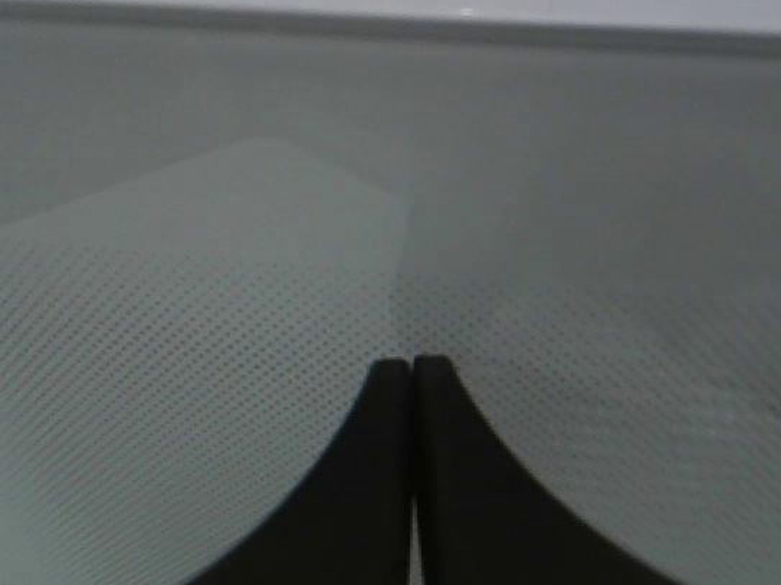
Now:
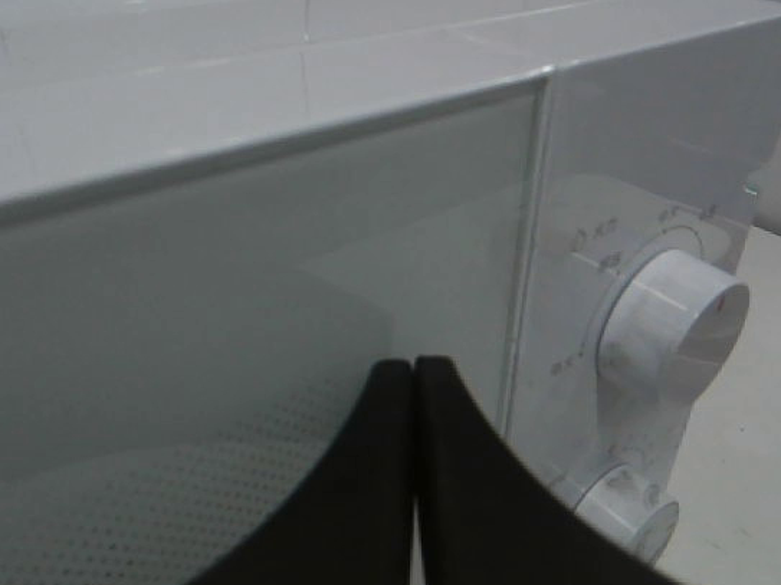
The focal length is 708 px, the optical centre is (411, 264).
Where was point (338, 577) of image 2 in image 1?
on the gripper
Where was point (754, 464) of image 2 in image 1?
out of view
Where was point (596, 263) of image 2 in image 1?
out of view
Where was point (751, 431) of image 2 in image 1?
out of view
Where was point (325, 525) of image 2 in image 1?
on the gripper
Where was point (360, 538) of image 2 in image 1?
on the gripper
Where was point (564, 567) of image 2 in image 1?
on the gripper
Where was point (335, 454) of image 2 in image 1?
on the gripper
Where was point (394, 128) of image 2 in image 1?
out of view
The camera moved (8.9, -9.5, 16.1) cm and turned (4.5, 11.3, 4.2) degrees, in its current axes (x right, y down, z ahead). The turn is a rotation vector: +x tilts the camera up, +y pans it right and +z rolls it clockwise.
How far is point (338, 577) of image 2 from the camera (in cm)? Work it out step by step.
In image 1: it moves with the camera, so can't triangulate
Depth by eye ≈ 6.1 cm
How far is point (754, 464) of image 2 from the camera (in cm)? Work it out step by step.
In image 1: out of view, so can't triangulate
Depth by eye ≈ 36.1 cm
